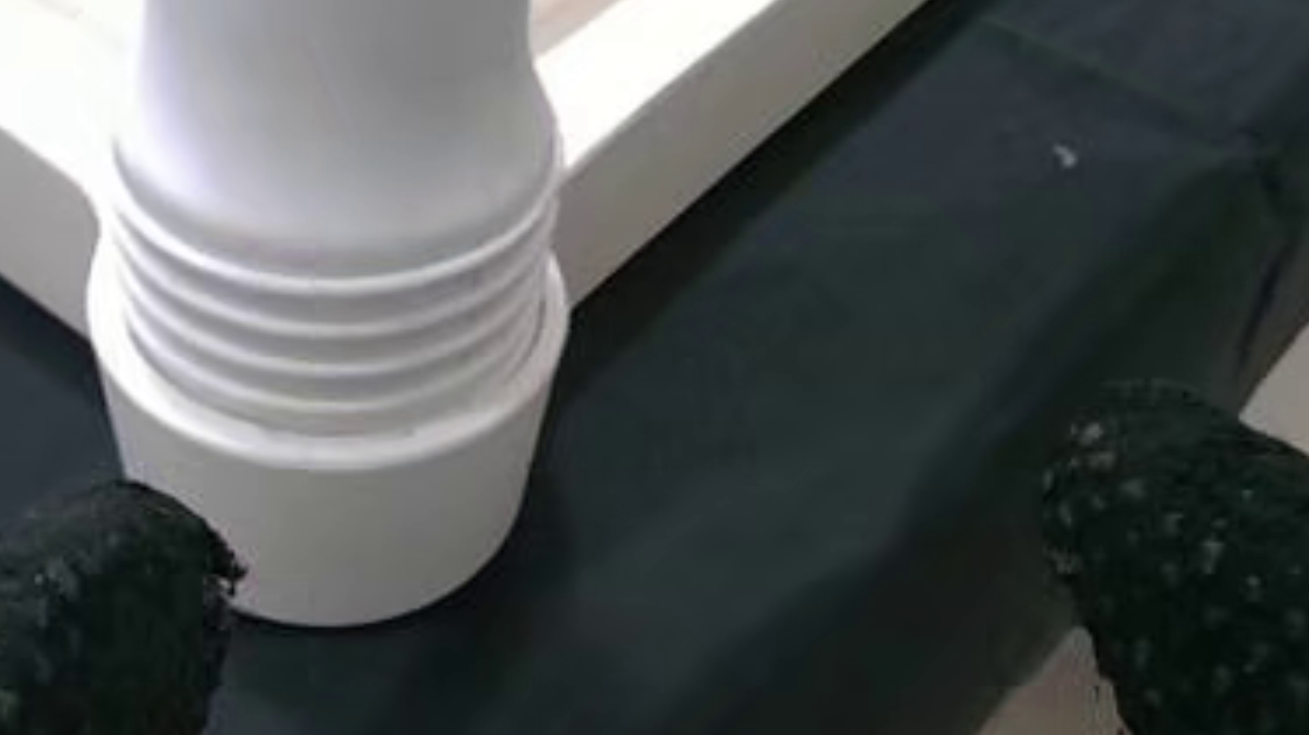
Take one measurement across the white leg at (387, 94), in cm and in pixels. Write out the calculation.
Actual size ≈ 4.1 cm
Endpoints: (141, 90), (544, 98)
Apparent size = √((544 − 141)² + (98 − 90)²) = 403 px
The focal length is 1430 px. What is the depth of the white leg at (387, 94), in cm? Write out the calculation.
Depth = focal length × actual size ÷ apparent size = 1430 × 4.1 ÷ 403 = 14.5 cm
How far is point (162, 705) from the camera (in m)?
0.09
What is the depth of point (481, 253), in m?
0.15
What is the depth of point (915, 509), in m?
0.22
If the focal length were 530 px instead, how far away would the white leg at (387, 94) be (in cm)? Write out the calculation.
Depth = focal length × actual size ÷ apparent size = 530 × 4.1 ÷ 403 = 5.4 cm
